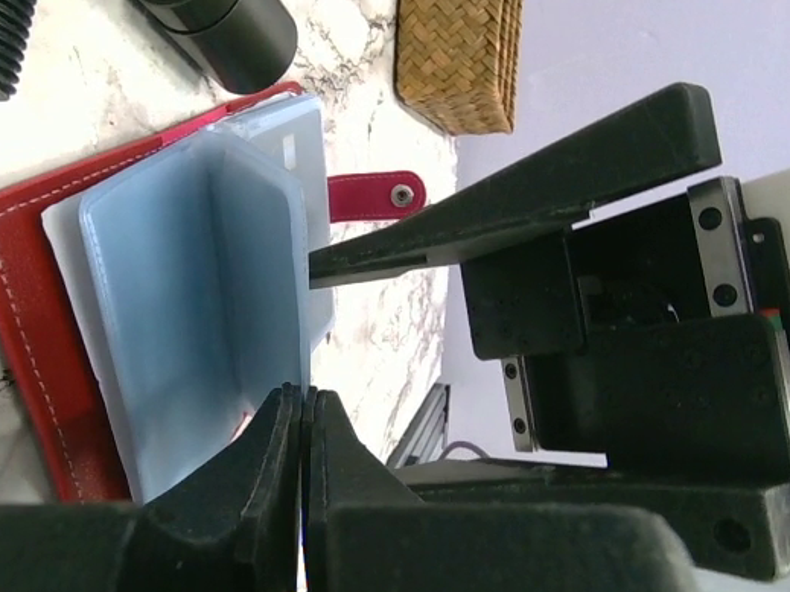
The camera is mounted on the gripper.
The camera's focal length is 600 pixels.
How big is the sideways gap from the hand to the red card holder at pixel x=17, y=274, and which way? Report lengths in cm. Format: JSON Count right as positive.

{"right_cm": -5.2}

